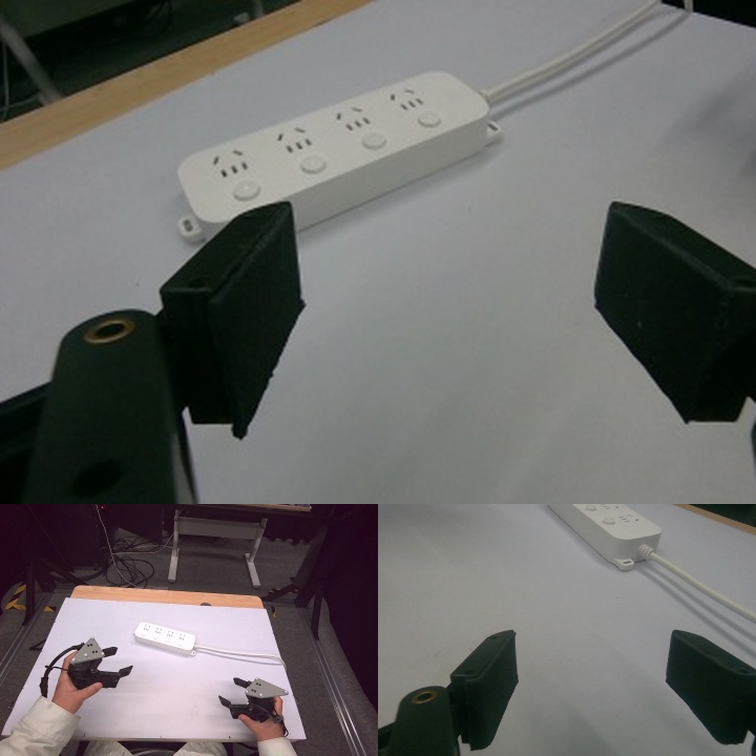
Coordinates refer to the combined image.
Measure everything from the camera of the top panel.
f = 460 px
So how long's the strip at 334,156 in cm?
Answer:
20.1 cm
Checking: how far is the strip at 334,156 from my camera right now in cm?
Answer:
28.2 cm
